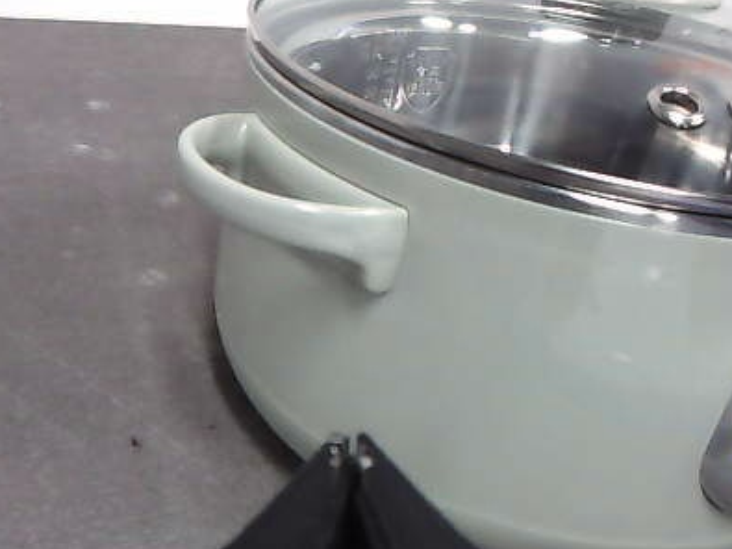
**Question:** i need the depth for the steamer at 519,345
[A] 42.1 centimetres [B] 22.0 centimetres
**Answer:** B

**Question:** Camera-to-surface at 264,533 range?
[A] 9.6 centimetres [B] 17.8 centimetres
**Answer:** A

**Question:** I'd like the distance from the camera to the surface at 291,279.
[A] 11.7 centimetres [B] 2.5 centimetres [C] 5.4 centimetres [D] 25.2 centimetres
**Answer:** D

